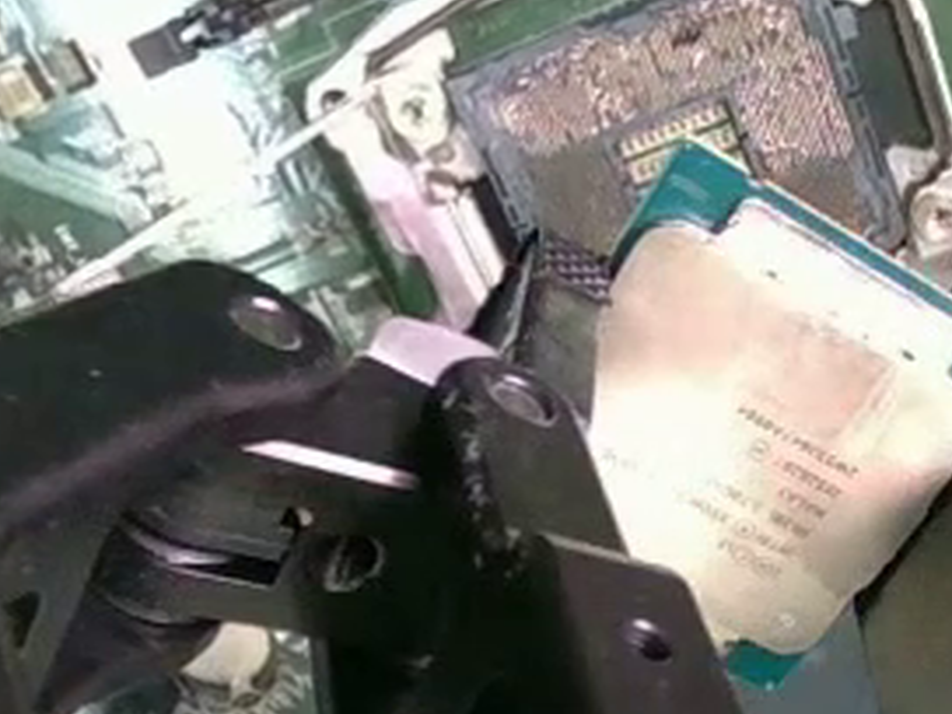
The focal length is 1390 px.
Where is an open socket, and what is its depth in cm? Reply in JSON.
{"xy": [673, 96], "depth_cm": 21.6}
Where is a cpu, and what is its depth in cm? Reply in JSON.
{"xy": [796, 449], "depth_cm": 15.1}
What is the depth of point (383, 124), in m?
0.21
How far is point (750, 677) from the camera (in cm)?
16.8
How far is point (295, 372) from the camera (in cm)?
10.4
